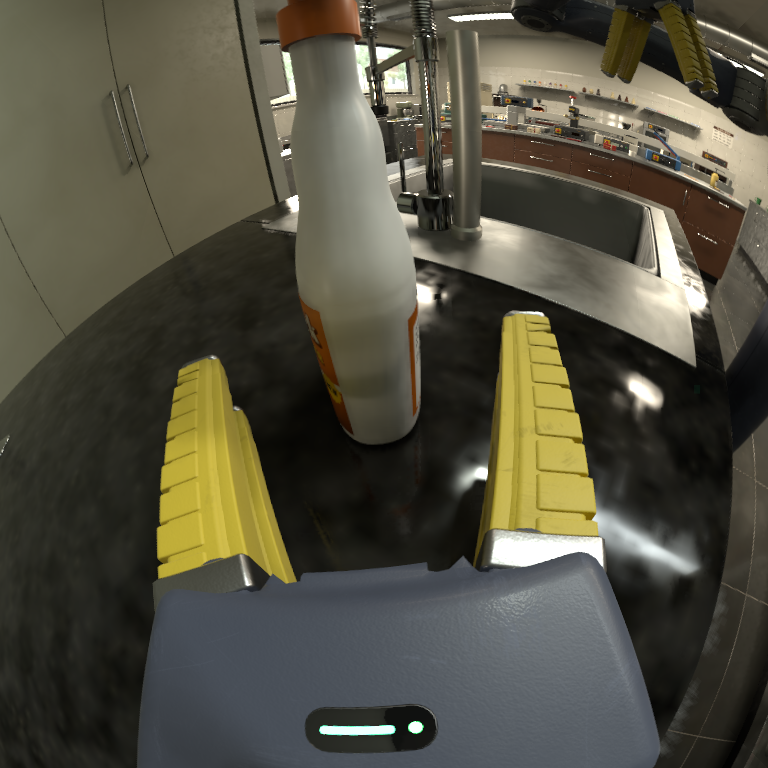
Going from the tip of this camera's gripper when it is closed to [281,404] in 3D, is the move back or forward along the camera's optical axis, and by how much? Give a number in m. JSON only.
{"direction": "forward", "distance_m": 0.083}

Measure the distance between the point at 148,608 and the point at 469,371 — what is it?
0.270 metres

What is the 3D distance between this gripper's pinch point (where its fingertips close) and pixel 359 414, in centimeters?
3.3

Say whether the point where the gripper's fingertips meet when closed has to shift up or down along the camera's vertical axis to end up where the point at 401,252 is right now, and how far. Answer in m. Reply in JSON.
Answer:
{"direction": "up", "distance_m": 0.047}

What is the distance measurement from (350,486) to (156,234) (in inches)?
55.43

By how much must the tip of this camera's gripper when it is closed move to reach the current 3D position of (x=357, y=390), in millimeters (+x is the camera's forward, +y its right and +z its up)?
(11, -4, -9)

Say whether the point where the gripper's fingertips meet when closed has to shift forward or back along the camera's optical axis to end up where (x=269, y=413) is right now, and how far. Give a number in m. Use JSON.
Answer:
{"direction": "forward", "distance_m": 0.078}

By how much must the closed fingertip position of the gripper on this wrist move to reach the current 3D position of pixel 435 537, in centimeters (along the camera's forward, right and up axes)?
(1.0, 3.6, -8.5)

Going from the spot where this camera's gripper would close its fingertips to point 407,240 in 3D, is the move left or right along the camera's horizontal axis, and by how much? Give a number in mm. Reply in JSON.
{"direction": "right", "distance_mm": 19}

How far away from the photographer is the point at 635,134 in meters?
1.951

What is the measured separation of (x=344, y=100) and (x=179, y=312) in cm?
34.9

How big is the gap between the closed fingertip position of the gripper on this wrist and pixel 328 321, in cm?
2.9

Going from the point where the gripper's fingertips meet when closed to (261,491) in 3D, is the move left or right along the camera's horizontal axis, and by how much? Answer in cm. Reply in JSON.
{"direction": "left", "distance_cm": 3.6}

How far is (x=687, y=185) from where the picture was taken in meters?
1.594

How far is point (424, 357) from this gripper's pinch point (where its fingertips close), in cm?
10.9

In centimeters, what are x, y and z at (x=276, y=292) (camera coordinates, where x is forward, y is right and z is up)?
(34.1, -11.9, 10.1)

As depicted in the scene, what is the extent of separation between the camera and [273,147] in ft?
4.041

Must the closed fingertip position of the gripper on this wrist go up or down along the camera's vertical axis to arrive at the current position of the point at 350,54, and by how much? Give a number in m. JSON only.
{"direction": "up", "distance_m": 0.123}

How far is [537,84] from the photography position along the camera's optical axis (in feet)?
12.607

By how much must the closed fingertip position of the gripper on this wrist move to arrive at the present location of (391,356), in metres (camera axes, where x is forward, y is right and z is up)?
(-0.002, 0.012, 0.006)
